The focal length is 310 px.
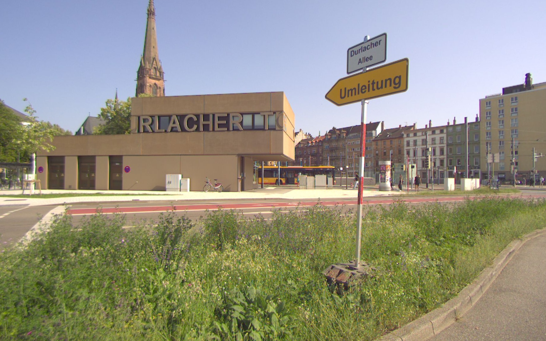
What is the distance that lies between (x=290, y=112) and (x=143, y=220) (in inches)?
908

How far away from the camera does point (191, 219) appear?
944cm

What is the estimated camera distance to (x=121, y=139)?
26.0 metres

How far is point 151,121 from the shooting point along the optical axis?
93.2ft

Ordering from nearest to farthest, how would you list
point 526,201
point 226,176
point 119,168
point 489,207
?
point 489,207, point 526,201, point 226,176, point 119,168

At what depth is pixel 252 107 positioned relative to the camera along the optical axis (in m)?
24.3

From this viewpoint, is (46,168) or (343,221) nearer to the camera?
(343,221)

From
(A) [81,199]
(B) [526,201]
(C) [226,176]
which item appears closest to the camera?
(B) [526,201]

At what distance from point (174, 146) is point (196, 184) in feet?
11.4

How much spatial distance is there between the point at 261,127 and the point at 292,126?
8656 millimetres

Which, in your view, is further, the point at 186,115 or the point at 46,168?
the point at 46,168

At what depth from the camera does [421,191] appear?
24585 millimetres

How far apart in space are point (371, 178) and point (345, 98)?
54.1 metres

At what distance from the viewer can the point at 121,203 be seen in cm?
1363

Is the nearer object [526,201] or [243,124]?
[526,201]

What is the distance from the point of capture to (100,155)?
26.3 m

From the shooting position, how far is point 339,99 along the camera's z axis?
4.09 meters

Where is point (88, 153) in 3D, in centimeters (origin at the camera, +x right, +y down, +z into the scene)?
(-1591, -145, 2678)

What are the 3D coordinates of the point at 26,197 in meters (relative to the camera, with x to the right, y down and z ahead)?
(-12.27, 1.28, 15.48)

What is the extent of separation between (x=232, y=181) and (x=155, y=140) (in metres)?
7.35

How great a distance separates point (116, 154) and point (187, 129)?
6731 mm

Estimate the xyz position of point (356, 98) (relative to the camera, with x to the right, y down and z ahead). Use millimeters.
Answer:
(1056, -873, 3933)

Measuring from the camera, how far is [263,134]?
24075mm
